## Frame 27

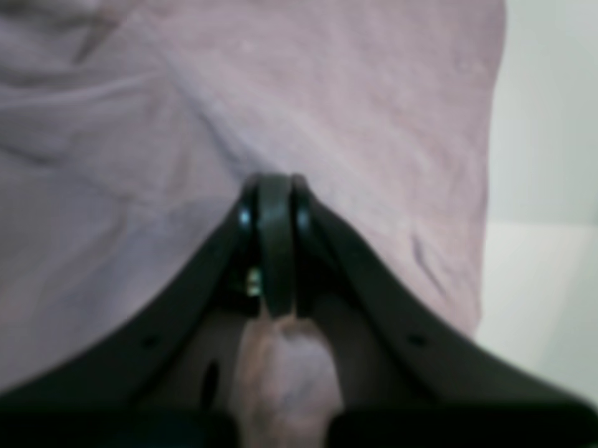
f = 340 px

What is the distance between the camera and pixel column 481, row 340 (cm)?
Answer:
17.3
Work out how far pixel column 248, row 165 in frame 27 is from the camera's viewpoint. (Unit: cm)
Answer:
13.4
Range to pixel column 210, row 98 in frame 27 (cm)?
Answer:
13.0
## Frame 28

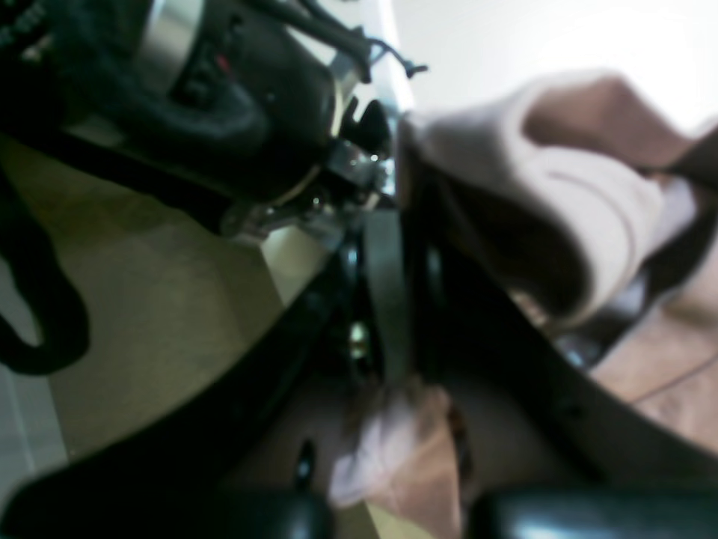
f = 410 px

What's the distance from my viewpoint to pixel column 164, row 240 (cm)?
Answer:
109.1
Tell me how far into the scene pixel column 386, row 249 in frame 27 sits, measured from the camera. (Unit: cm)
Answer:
15.4
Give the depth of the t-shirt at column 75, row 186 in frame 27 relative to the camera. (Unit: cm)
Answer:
12.1
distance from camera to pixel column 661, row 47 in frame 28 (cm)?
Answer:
20.3
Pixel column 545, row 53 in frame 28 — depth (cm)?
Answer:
22.2
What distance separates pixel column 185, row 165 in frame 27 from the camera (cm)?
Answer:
13.0
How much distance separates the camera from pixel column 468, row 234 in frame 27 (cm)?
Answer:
16.6
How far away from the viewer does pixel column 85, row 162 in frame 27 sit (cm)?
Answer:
12.1
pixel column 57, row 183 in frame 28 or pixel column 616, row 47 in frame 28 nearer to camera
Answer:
pixel column 616, row 47 in frame 28
